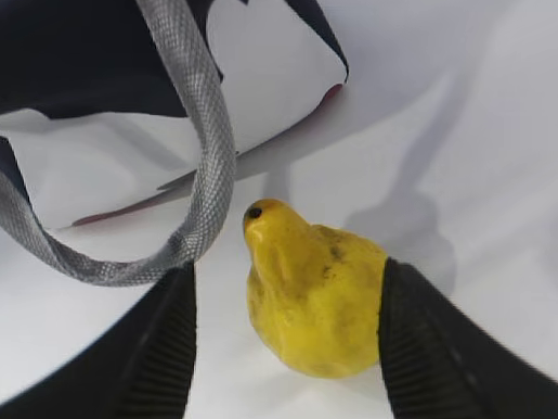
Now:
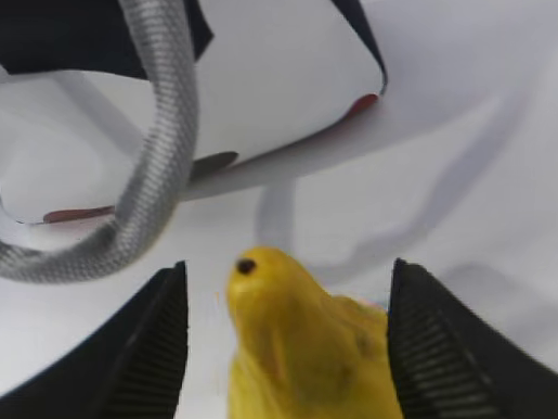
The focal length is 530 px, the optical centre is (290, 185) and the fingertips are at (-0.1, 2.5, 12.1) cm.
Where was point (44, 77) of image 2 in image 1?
[92, 122]
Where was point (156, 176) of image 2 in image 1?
[210, 199]
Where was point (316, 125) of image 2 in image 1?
[297, 117]
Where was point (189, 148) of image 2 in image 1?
[231, 175]
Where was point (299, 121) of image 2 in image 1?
[283, 116]
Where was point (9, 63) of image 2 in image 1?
[51, 112]
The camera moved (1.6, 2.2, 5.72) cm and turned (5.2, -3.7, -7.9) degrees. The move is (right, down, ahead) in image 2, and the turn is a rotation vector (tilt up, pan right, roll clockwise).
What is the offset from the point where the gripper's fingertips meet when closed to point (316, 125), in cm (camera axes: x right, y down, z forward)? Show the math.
In image 1: (297, 117)
Lens distortion: small
With the camera's turn undone = (297, 117) rotated by (-5.2, 3.7, 7.9) degrees = (337, 169)
Disparity in y = 169 - 125 = 44 px
Pixels from centre = 169 - 185 = -16 px
Depth = (focal length * move down - pixels from centre * move ahead) / disparity = (530 * 2.2 - (-16) * 5.72) / 44 = (1166 - (-91.52)) / 44 = 1257.52 / 44 = 28.6 cm
Right of the camera = (x - centre x) * depth / focal length = (316 - 290) * 28.6 / 530 = 1.4 cm
Down from the camera = (y - centre y) * depth / focal length = (125 - 185) * 28.6 / 530 = -3.2 cm
Offset = (right, down, depth) - fingertips = (1.4, -3.2, 28.6) - (-0.1, 2.5, 12.1) = (1.5, -5.7, 16.5) cm
Between the fingers? no
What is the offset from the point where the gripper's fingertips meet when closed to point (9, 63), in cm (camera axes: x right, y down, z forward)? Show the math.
In image 1: (51, 112)
Lens distortion: small
With the camera's turn undone = (51, 112) rotated by (-5.2, 3.7, 7.9) degrees = (102, 133)
Disparity in x = 102 - 9 = 93 px
Pixels from centre = 102 - 290 = -188 px
Depth = (focal length * move right - pixels from centre * move ahead) / disparity = (530 * 1.6 - (-188) * 5.72) / 93 = (848 - (-1075.36)) / 93 = 1923.36 / 93 = 20.7 cm
Right of the camera ~ -10.8 cm
Down from the camera ~ -4.7 cm
Offset = (right, down, depth) - fingertips = (-10.8, -4.7, 20.7) - (-0.1, 2.5, 12.1) = (-10.7, -7.2, 8.6) cm
Between the fingers? no
